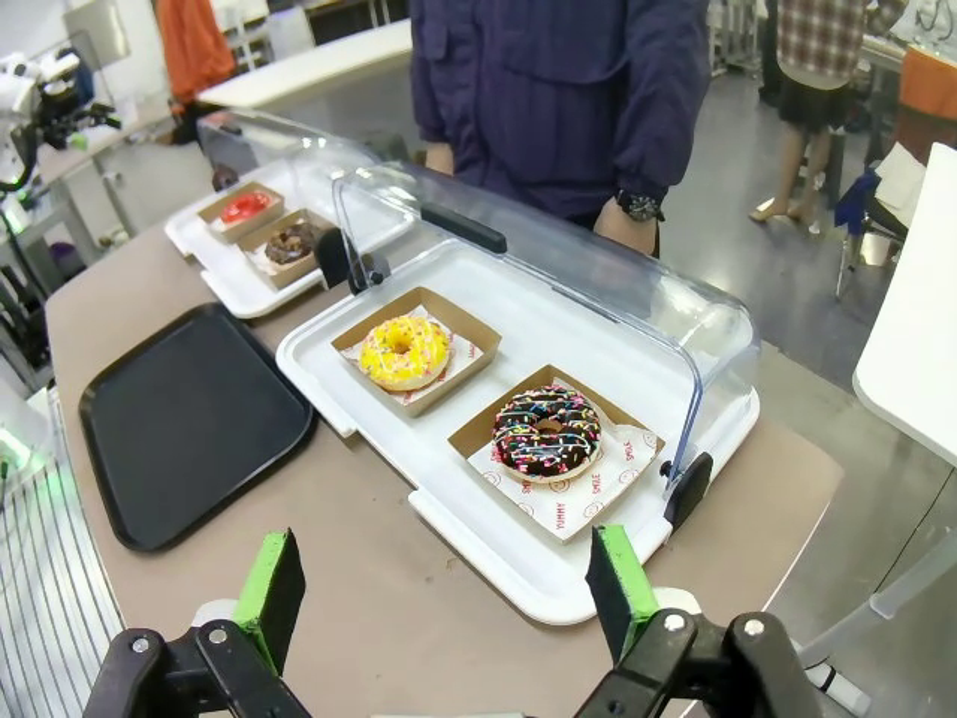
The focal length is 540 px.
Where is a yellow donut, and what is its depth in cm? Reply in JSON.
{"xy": [404, 358], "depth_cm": 54.8}
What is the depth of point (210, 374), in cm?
61.7
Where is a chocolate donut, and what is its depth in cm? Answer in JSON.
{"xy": [546, 430], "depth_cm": 45.8}
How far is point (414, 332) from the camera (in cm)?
56.5
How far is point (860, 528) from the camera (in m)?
1.172
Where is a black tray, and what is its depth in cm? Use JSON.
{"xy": [190, 418], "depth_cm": 57.0}
